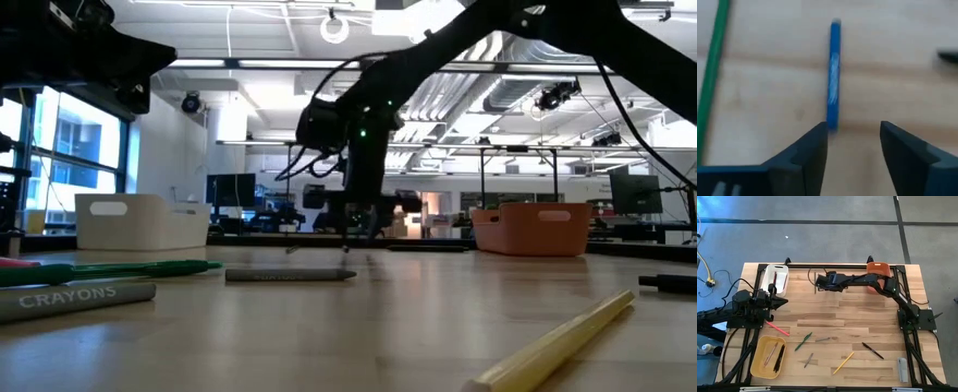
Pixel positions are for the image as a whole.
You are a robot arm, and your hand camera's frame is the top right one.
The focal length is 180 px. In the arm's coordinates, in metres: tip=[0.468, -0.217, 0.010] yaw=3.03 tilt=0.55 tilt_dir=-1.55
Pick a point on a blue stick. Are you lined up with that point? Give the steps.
Blue stick: pixel (833, 76)
Where the gripper would land: (856, 128)
Error right in the picture ≈ -0.015 m
Error up in the picture ≈ 0.037 m
Picture right, in the arm's axes = (cos(yaw), sin(yaw)) = (cos(3.03), sin(3.03)) = (-0.994, 0.111)
Picture up, in the arm's axes = (-sin(yaw), cos(yaw)) = (-0.111, -0.994)
Move = error right × picture right + error up × picture up = -0.015 × (-0.994, 0.111) + 0.037 × (-0.111, -0.994) = (0.011, -0.038) m
New position = tip + move = (0.468, -0.217) + (0.011, -0.038) = (0.479, -0.255) m
Length of the move = √(0.011² + (-0.038)²) = 0.040 m
Lined up (within 0.02 m)? 0.040 ≥ 0.02, so no
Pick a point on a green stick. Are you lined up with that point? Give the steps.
Green stick: pixel (708, 81)
Where the gripper would land: (856, 128)
Error right in the picture ≈ -0.109 m
Error up in the picture ≈ 0.034 m
Picture right, in the arm's axes = (cos(yaw), sin(yaw)) = (cos(3.03), sin(3.03)) = (-0.994, 0.111)
Picture up, in the arm's axes = (-sin(yaw), cos(yaw)) = (-0.111, -0.994)
Move = error right × picture right + error up × picture up = -0.109 × (-0.994, 0.111) + 0.034 × (-0.111, -0.994) = (0.105, -0.046) m
New position = tip + move = (0.468, -0.217) + (0.105, -0.046) = (0.573, -0.263) m
Length of the move = √(0.105² + (-0.046)²) = 0.115 m
Lined up (within 0.02 m)? 0.115 ≥ 0.02, so no
